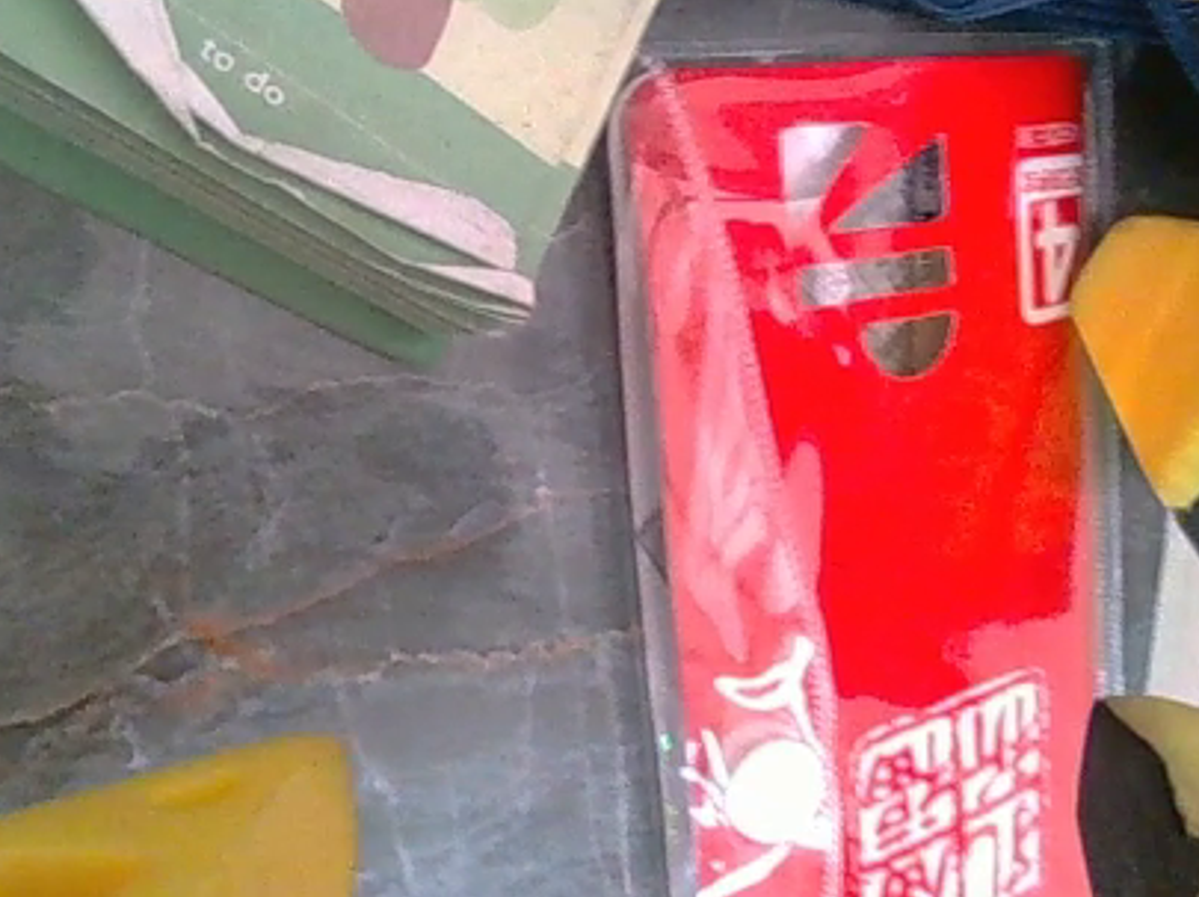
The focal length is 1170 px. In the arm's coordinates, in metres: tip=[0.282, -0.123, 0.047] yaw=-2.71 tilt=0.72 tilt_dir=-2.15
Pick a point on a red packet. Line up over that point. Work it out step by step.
Red packet: pixel (862, 510)
Where the gripper would land: (500, 630)
Offset right in the picture ≈ 0.047 m
Offset up in the picture ≈ 0.007 m
Picture right, in the arm's axes = (cos(yaw), sin(yaw)) = (cos(-2.71), sin(-2.71)) = (-0.908, -0.418)
Picture up, in the arm's axes = (-sin(yaw), cos(yaw)) = (0.418, -0.908)
Move = offset right · picture right + offset up · picture up = 0.047 · (-0.908, -0.418) + 0.007 · (0.418, -0.908) = (-0.040, -0.026) m
Target = tip + move = (0.282, -0.123) + (-0.040, -0.026) = (0.242, -0.149) m
Distance to move = √((-0.040)² + (-0.026)²) = 0.048 m
Lined up to begin with (within 0.02 m)? 0.048 ≥ 0.02, so no
